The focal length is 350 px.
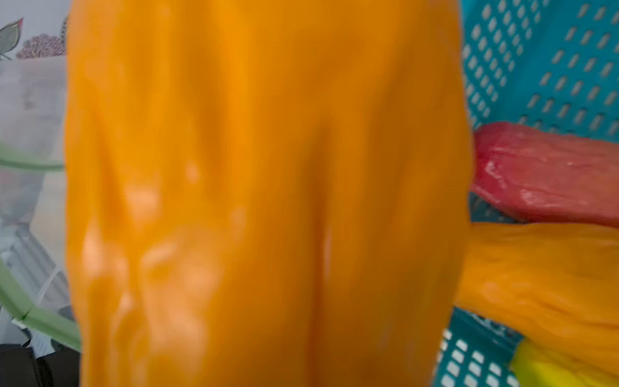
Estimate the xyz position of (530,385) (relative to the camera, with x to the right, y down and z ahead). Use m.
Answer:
(0.122, 0.100, 0.215)

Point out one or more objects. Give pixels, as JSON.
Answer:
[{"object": "large orange mango", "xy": [260, 201]}]

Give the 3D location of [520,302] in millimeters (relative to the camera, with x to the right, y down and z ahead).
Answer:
(108, 53, 197)

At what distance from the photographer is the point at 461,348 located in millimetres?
265

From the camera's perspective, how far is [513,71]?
255mm

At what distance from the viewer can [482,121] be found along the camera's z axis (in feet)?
0.848

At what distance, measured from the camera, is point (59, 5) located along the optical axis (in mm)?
522

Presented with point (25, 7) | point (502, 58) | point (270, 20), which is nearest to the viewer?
point (270, 20)

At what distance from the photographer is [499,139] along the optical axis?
0.218 meters

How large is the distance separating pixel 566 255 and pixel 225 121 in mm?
193

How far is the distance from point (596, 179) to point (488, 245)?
6.1cm

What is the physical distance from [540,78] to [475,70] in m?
0.066

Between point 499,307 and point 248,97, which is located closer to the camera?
point 248,97

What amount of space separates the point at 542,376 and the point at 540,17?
21.1cm

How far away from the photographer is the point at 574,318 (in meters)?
0.187

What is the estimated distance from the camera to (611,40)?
0.237 metres

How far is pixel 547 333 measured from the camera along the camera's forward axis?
0.194 m

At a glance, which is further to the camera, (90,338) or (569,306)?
(569,306)
